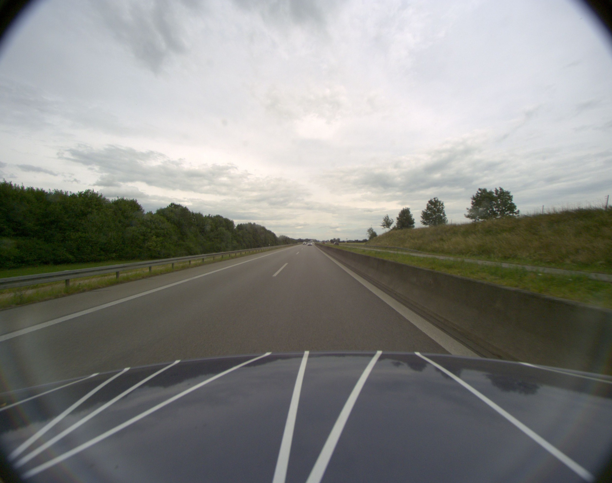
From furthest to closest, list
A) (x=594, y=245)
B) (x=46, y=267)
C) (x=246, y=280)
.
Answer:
(x=46, y=267), (x=594, y=245), (x=246, y=280)

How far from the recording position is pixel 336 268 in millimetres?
12937

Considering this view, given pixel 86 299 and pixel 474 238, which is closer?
pixel 86 299

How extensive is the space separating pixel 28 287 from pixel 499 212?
48.0 meters

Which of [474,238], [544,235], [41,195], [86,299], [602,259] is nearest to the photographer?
[86,299]

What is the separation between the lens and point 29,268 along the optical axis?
104 ft

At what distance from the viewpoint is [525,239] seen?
21.4 meters

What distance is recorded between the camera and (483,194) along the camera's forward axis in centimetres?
3432

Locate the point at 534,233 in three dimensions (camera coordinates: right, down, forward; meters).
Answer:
(22.98, -1.07, 21.72)

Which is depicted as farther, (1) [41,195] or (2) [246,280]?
(1) [41,195]

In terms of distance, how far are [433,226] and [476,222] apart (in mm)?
13389

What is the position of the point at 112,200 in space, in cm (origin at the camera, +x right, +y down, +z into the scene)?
(-4873, -1083, 5366)

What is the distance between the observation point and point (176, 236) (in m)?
58.3

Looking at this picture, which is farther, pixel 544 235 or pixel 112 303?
pixel 544 235

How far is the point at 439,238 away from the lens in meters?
35.8

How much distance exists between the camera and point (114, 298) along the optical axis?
6920 mm

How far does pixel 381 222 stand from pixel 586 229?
51.1m

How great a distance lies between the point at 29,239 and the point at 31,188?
13429 millimetres

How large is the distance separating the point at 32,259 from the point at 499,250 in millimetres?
62141

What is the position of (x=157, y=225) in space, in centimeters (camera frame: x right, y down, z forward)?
(-3594, -445, 5160)

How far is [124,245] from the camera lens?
45398 millimetres

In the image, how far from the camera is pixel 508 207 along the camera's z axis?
3342 centimetres

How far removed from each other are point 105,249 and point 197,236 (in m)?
33.0
